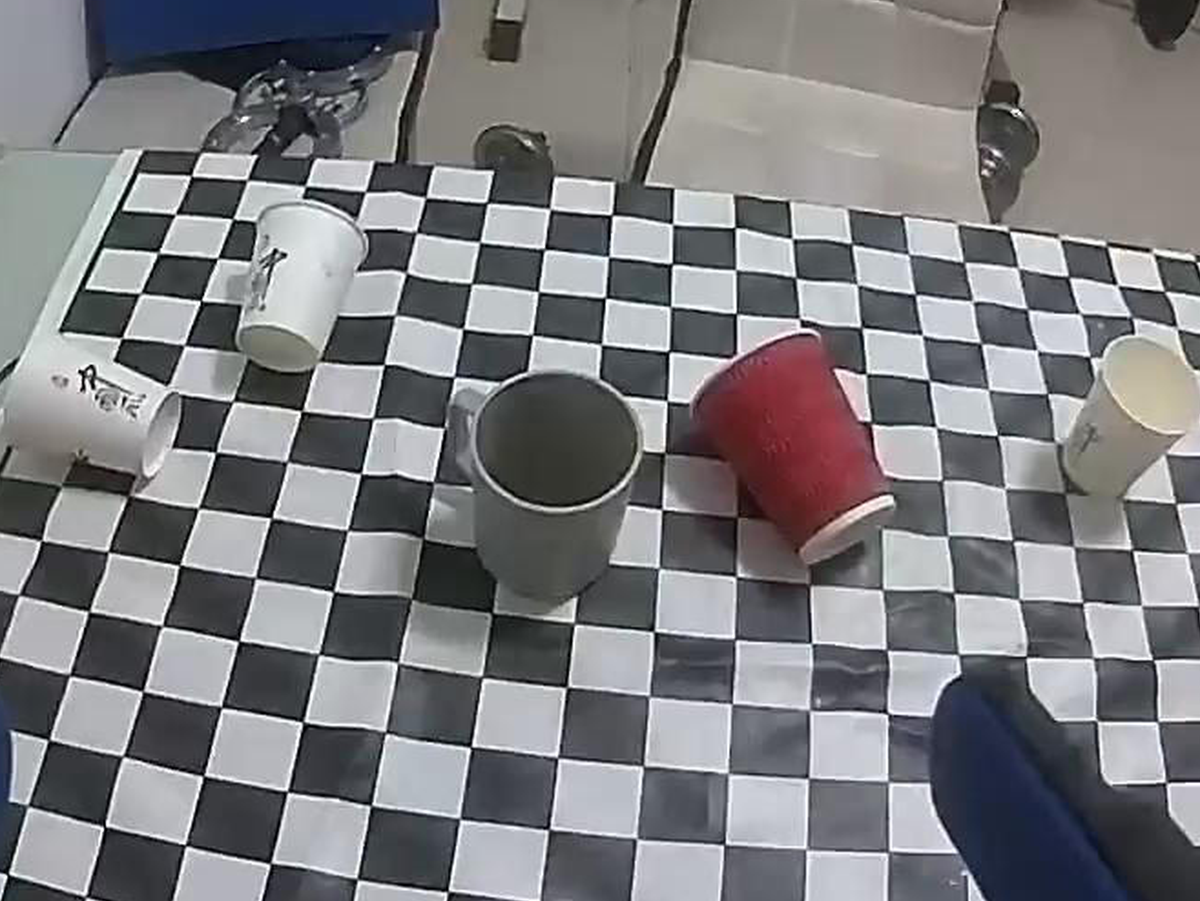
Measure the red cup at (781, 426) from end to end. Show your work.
Actual size ≈ 11.9 cm
Edges: (746, 355), (844, 551)
Size in the image = √((844 - 746)² + (551 - 355)²) = 219 px
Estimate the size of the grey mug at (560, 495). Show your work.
Actual size ≈ 11.6 cm
Edges: (525, 372), (586, 584)
Size in the image = √((586 - 525)² + (584 - 372)²) = 221 px
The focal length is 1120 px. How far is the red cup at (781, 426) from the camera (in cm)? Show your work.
Depth = focal length · actual size / size in the image = 1120 · 11.9 / 219 = 60.9 cm
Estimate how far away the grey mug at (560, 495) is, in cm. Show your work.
Depth = focal length · actual size / size in the image = 1120 · 11.6 / 221 = 58.8 cm
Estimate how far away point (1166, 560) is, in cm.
59.7
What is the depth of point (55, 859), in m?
0.495
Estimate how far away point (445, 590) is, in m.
0.599
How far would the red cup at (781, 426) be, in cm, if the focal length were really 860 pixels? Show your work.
Depth = focal length · actual size / size in the image = 860 · 11.9 / 219 = 46.7 cm
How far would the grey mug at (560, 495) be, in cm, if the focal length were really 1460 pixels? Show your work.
Depth = focal length · actual size / size in the image = 1460 · 11.6 / 221 = 76.6 cm
